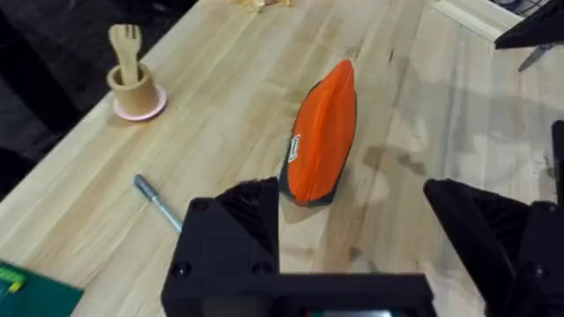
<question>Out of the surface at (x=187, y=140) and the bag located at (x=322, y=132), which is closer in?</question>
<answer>The bag located at (x=322, y=132)</answer>
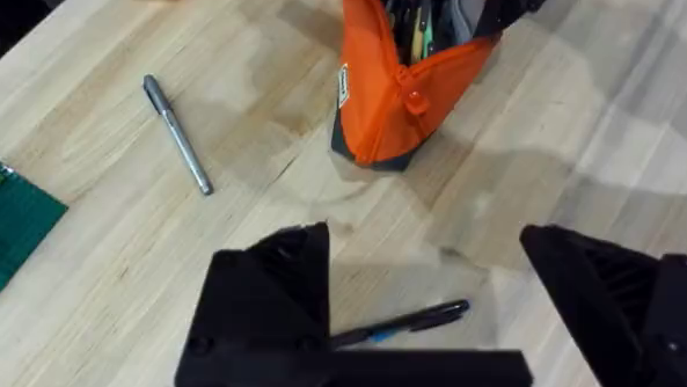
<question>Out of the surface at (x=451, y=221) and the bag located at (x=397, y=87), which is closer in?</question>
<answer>The bag located at (x=397, y=87)</answer>
